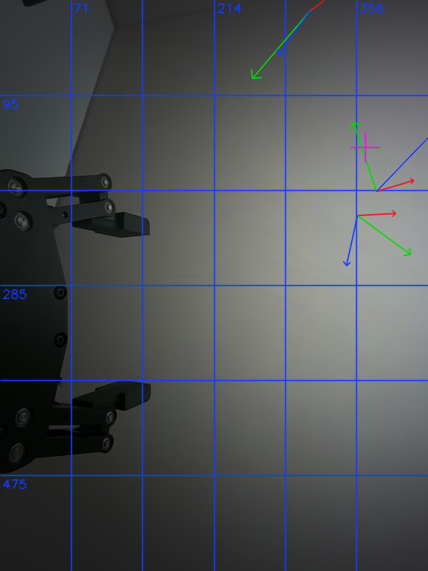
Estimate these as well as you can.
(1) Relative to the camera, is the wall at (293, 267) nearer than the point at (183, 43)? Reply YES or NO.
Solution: YES
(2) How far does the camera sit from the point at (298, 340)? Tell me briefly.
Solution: The point at (298, 340) appears at a camera distance of 0.307m.
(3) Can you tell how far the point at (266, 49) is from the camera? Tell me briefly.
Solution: The depth of the point at (266, 49) is 0.602m.
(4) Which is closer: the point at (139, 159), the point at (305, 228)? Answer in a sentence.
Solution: Weighing the point at (139, 159) against the point at (305, 228) for camera distance, the nearer is the point at (305, 228).
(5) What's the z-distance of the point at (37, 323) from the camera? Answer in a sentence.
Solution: The z-distance from the camera to the point at (37, 323) is 0.110m.
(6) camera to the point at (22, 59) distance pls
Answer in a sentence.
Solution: In camera coordinates, the point at (22, 59) has a depth of 0.421m.
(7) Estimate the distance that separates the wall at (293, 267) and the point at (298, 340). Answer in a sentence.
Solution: The 3D distance between the wall at (293, 267) and the point at (298, 340) comes to 0.079m.
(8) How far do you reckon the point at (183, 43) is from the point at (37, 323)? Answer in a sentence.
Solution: The point at (183, 43) and the point at (37, 323) sit about 0.739m from each other.
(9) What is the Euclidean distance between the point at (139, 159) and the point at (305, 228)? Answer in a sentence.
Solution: The vector from the point at (139, 159) to the point at (305, 228) has a length of 0.262m.
